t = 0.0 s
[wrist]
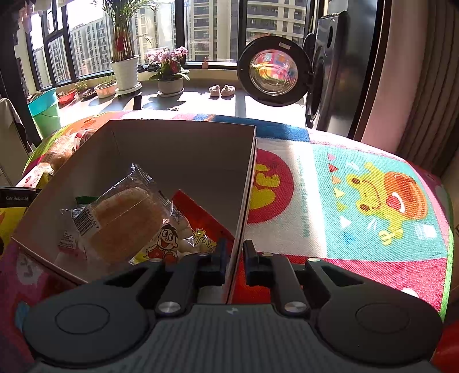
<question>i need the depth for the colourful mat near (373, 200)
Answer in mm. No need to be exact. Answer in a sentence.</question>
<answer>From the viewpoint of this photo, the colourful mat near (373, 200) is 243 mm away.</answer>
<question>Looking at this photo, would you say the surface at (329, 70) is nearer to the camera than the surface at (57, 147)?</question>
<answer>No.</answer>
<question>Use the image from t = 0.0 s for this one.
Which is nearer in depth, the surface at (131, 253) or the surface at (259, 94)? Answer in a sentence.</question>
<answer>Between the surface at (131, 253) and the surface at (259, 94), the one closer to the camera is the surface at (131, 253).</answer>
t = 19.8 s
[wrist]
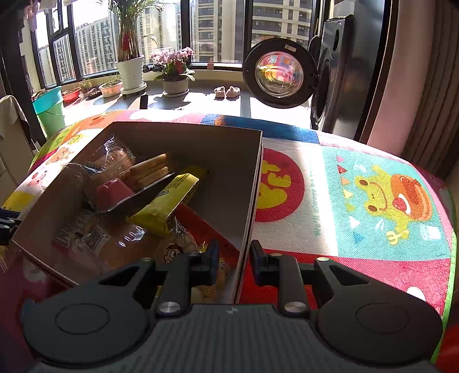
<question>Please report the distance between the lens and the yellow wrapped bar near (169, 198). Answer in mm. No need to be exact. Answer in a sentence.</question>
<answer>The distance between the lens and the yellow wrapped bar near (169, 198) is 178 mm.</answer>
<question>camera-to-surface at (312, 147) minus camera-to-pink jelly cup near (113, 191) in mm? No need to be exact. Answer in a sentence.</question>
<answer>The depth gap between the pink jelly cup near (113, 191) and the farther surface at (312, 147) is 147 mm.</answer>
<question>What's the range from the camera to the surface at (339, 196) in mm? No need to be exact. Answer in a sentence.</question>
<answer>Seen from the camera, the surface at (339, 196) lies at a depth of 253 mm.</answer>
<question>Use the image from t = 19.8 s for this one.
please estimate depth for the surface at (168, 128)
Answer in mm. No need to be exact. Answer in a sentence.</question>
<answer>Judging by eye, the surface at (168, 128) is 238 mm from the camera.</answer>
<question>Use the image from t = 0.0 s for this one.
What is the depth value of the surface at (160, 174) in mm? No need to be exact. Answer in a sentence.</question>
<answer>The camera sees the surface at (160, 174) at a depth of 265 mm.</answer>
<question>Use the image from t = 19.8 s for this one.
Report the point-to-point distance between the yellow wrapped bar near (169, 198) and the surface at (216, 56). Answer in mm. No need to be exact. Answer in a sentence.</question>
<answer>From the yellow wrapped bar near (169, 198) to the surface at (216, 56) it is 2463 mm.</answer>
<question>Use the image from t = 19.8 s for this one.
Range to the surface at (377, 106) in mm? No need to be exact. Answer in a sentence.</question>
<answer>Measured from the camera, the surface at (377, 106) is 411 mm away.</answer>
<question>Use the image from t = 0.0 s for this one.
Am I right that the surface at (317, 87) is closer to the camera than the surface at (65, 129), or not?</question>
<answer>No.</answer>
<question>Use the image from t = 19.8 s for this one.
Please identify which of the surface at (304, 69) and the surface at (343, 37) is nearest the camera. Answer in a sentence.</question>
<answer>The surface at (304, 69) and the surface at (343, 37) differ in depth, and the closer of them is the surface at (343, 37).</answer>
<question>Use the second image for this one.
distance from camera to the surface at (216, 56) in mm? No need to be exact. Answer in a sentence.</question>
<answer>The surface at (216, 56) lies at roughly 2061 mm from the camera.</answer>
